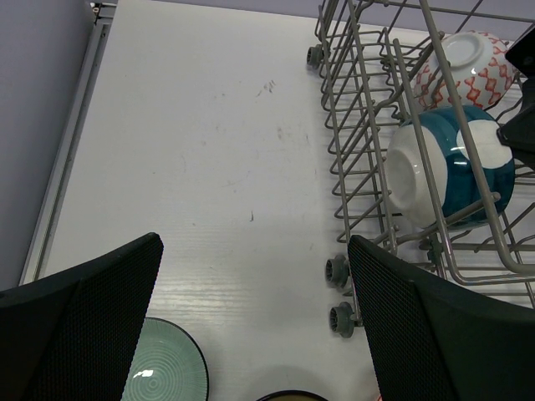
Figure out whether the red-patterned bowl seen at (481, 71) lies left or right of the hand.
right

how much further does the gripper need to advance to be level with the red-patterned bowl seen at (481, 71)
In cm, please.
29.2

